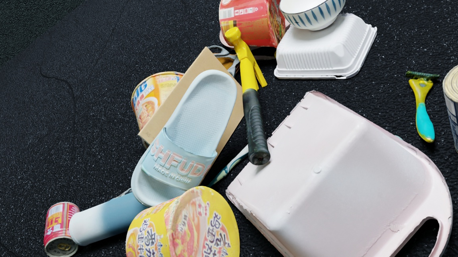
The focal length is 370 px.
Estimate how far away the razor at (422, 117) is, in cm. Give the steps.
Edges: (429, 73), (424, 140)
Real size parallel to the image plane ~ 9.2 cm
Size in pixels = sqrt((429 - 424)**2 + (140 - 73)**2) = 67 px
Distance from the camera = focal length * real size / size in pixels = 370 * 9.2 / 67 = 50.8 cm
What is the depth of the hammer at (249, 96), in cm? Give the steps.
Edges: (236, 26), (265, 164)
Real size parallel to the image plane ~ 24.4 cm
Size in pixels = sqrt((265 - 236)**2 + (164 - 26)**2) = 141 px
Distance from the camera = focal length * real size / size in pixels = 370 * 24.4 / 141 = 64.0 cm
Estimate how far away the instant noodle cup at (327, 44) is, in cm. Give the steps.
Edges: (278, 44), (372, 44)
Real size parallel to the image plane ~ 17.8 cm
Size in pixels = 372 - 278 = 94 px
Distance from the camera = focal length * real size / size in pixels = 370 * 17.8 / 94 = 70.1 cm
